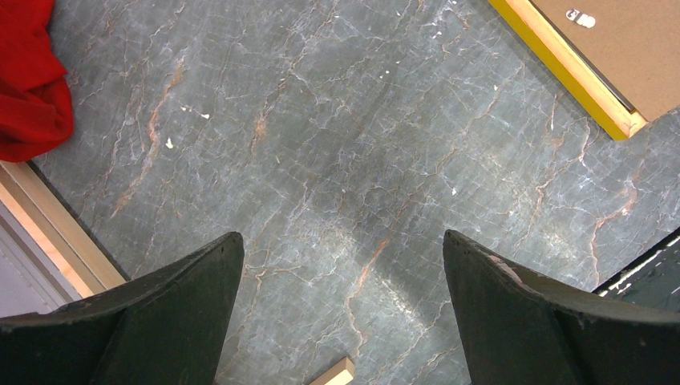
Left or right of the gripper: the brown backing board seen at (629,46)?
A: right
B: left
=> A
Along the approach direction, how far must the gripper still advance to reach the brown backing board seen at (629,46)?
A: 10.3 cm
B: 20.5 cm
C: 5.2 cm
=> B
